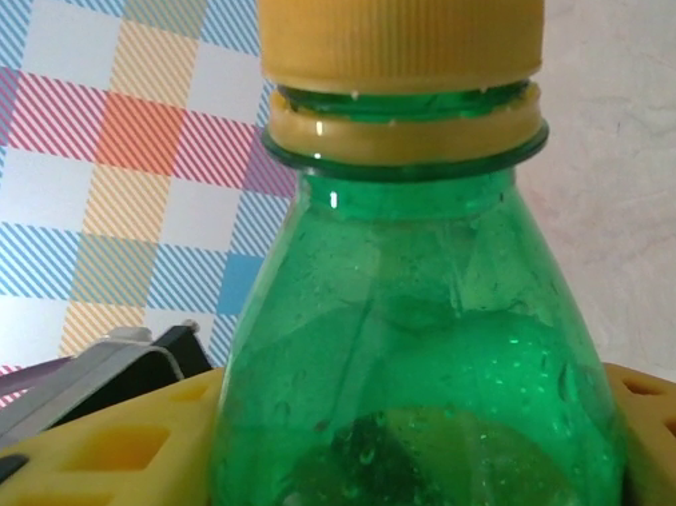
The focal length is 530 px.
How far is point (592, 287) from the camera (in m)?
0.558
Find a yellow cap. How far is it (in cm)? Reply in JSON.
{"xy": [368, 15], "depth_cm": 5.6}
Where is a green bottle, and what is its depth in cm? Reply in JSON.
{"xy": [416, 375], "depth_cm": 5.9}
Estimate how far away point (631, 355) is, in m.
0.498
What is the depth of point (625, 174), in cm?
54.6
